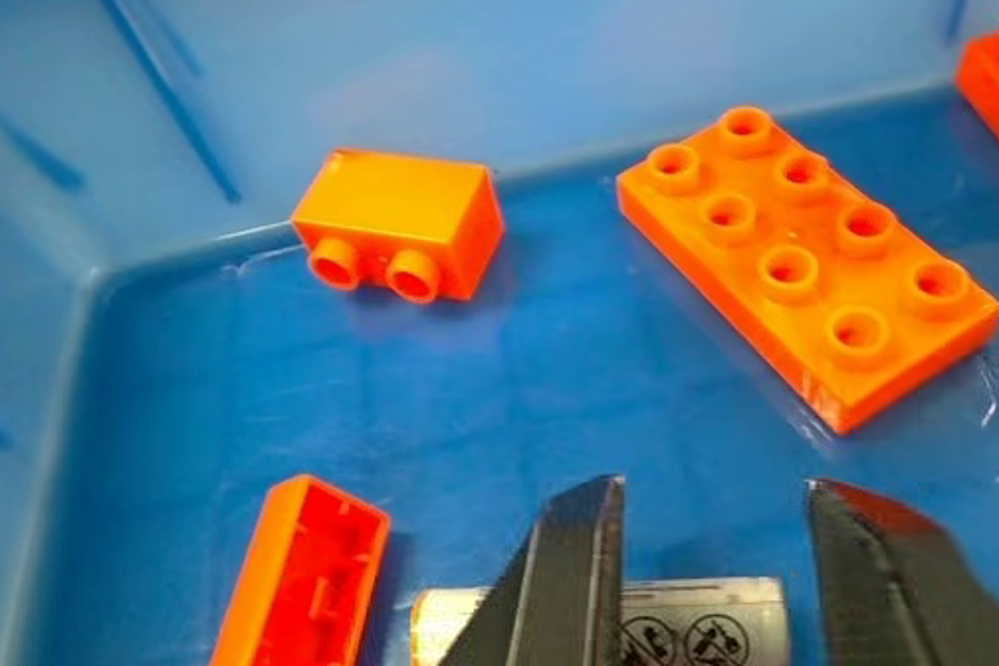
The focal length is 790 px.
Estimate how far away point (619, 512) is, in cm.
9.0
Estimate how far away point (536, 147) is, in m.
0.168
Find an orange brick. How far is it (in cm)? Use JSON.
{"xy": [809, 266], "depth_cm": 13.1}
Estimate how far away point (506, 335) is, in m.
0.151
